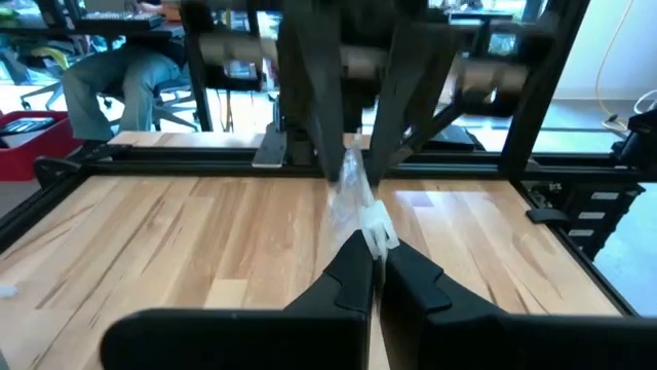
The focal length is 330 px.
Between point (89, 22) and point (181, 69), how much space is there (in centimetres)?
58.5

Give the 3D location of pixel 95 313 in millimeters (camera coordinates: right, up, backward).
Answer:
(-245, -131, -342)

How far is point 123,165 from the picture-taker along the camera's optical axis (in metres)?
0.56

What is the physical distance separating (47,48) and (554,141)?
11.494 feet

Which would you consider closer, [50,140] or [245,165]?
[245,165]

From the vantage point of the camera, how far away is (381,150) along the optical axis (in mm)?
133

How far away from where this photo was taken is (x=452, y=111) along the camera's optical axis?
0.19 metres

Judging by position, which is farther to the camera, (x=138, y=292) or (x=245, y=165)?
(x=245, y=165)

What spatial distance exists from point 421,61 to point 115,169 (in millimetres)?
580

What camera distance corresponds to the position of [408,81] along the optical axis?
149 mm

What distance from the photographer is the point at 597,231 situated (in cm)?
61.4

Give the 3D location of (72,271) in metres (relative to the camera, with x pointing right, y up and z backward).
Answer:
(-0.306, -0.099, -0.388)

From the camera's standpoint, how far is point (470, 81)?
0.18 m

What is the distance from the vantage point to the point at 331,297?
6.3 cm

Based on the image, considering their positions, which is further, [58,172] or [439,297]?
[58,172]

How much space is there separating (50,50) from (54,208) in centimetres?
248.3

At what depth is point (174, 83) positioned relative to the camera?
2.06 meters
